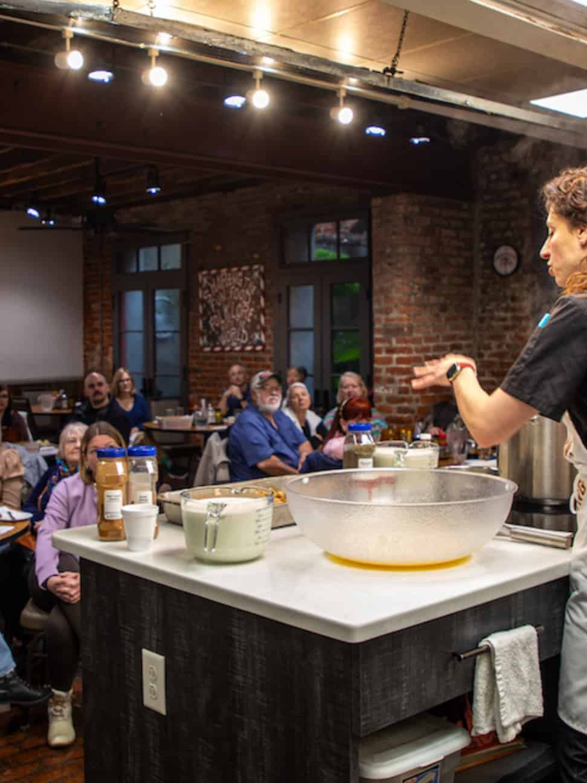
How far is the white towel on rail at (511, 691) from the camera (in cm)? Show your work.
Edge pixels: (507, 630), (507, 743)
Actual size ≈ 22.6 cm
Size in the image = 743 − 630 = 113 px
Focal length ≈ 960 px
Distance from the camera = focal length × actual size ÷ size in the image = 960 × 22.6 ÷ 113 = 192.0 cm
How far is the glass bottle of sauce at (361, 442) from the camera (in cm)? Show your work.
Edge pixels: (361, 422), (358, 468)
Actual size ≈ 13.5 cm
Size in the image = √((361 − 358)² + (468 − 422)²) = 46 px
Distance from the camera = focal length × actual size ÷ size in the image = 960 × 13.5 ÷ 46 = 281.7 cm
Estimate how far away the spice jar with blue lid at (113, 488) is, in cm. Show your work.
Edge pixels: (110, 446), (114, 541)
Actual size ≈ 23.0 cm
Size in the image = √((114 − 110)² + (541 − 446)²) = 95 px
Distance from the camera = focal length × actual size ÷ size in the image = 960 × 23.0 ÷ 95 = 232.4 cm
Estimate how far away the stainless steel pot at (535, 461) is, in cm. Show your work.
Edge pixels: (537, 416), (537, 503)
Actual size ≈ 23.2 cm
Size in the image = 503 − 416 = 87 px
Distance from the camera = focal length × actual size ÷ size in the image = 960 × 23.2 ÷ 87 = 256.0 cm
